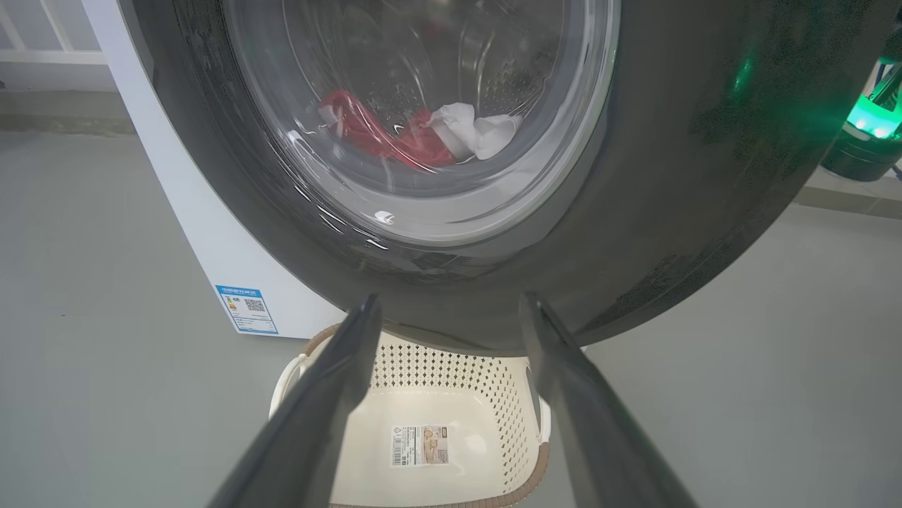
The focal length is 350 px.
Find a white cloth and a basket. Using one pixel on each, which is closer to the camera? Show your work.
White cloth: pixel (471, 136), depth ≈ 41.7 cm
Basket: pixel (465, 394), depth ≈ 54.9 cm
Depths: 41.7 < 54.9
Closer to the camera: white cloth
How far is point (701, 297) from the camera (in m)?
0.778
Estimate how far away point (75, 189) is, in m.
0.893
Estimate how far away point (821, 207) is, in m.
1.205
